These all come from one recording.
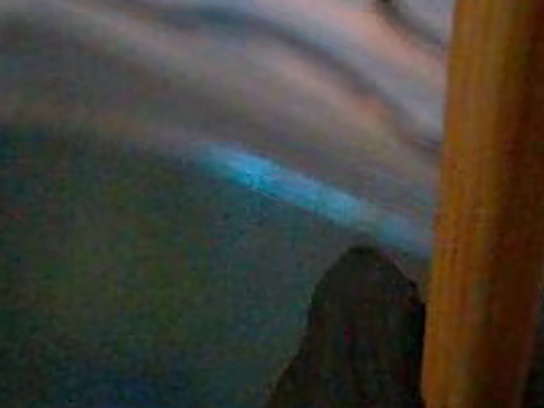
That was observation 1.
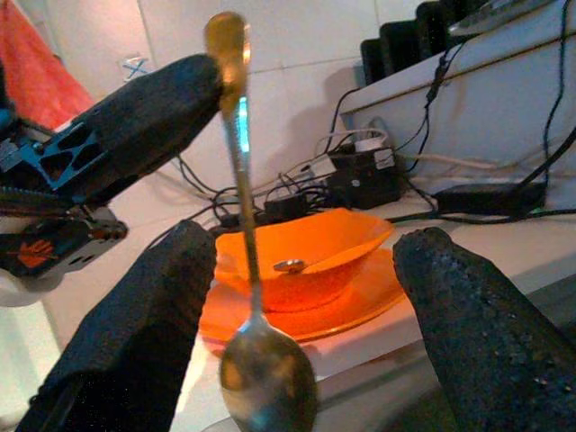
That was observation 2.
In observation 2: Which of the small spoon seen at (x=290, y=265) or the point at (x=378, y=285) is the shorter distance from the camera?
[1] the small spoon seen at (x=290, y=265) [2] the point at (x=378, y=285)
1
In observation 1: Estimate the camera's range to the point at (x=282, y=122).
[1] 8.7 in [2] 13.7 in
2
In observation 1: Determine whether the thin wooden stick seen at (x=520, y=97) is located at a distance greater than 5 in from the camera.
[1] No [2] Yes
1
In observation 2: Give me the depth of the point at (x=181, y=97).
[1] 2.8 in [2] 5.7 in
2
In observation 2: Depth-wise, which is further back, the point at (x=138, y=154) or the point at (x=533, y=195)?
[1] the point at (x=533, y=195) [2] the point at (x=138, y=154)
1
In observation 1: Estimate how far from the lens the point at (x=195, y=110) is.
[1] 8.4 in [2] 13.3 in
2
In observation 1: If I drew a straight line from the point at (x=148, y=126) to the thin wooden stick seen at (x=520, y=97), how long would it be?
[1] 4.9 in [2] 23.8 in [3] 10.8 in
3
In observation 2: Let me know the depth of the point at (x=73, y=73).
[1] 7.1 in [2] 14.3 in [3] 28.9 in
3
